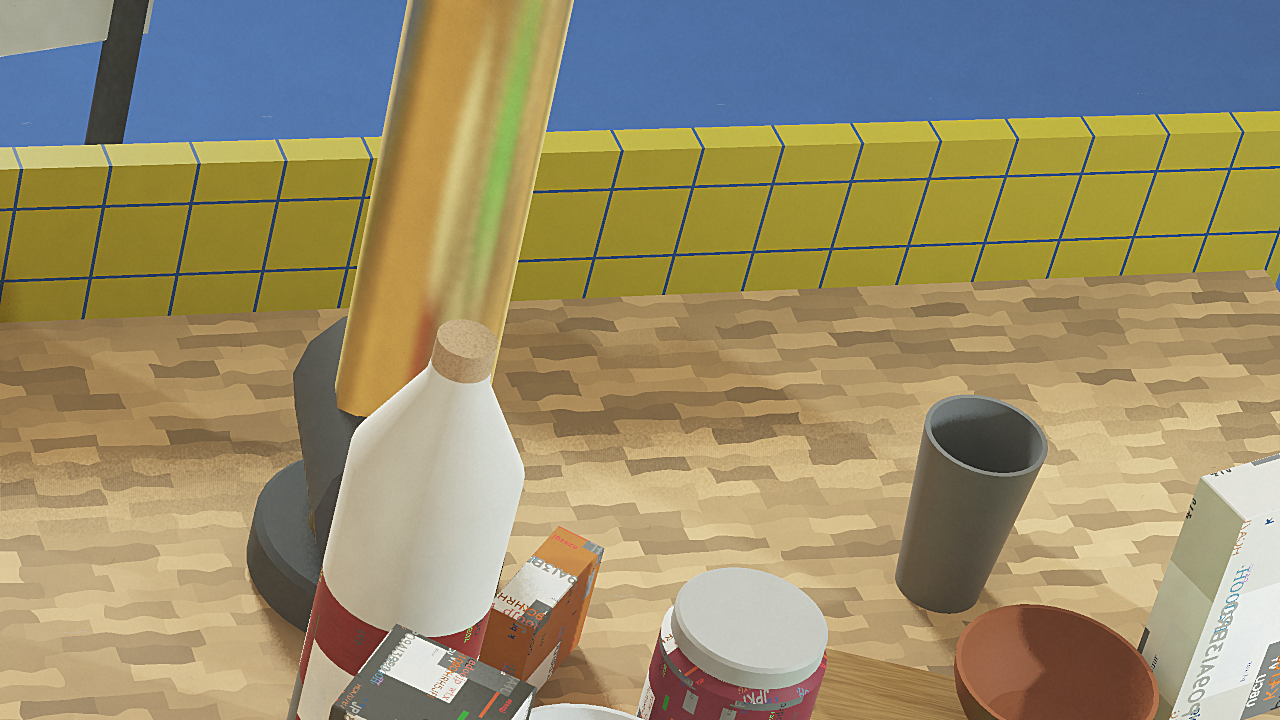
estimated depth of the cup @ <965, 498>	9.1 feet
the box @ <542, 609> depth from viewpoint	8.7 feet
the bottle @ <416, 521>-point <1017, 452> closer to camera	The bottle @ <416, 521>
